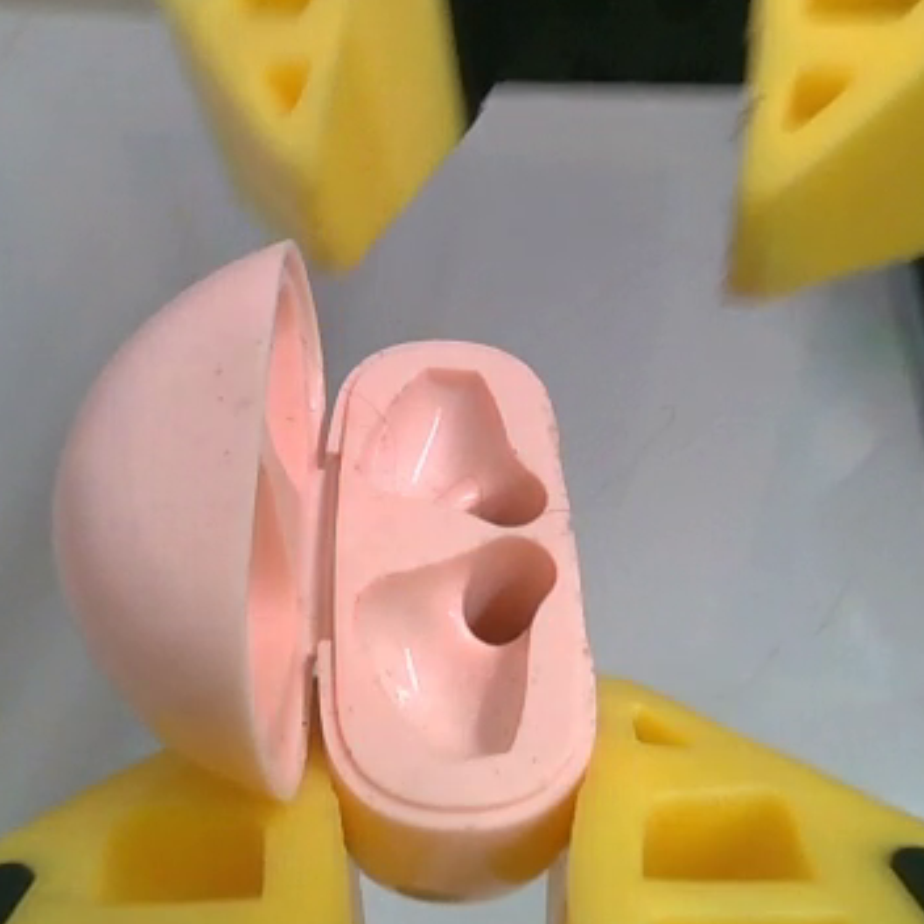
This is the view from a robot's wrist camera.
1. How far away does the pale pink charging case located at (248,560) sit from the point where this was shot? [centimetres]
Around 6.5 cm.
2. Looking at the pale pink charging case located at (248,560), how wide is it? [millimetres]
Around 43 mm.
